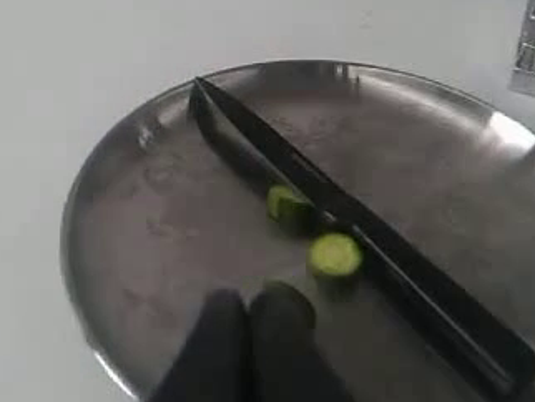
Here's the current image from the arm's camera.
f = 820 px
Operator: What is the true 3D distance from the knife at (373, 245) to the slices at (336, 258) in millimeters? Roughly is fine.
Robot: ~18 mm
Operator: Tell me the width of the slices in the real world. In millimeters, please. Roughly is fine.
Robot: ~25 mm
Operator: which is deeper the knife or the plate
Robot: the plate
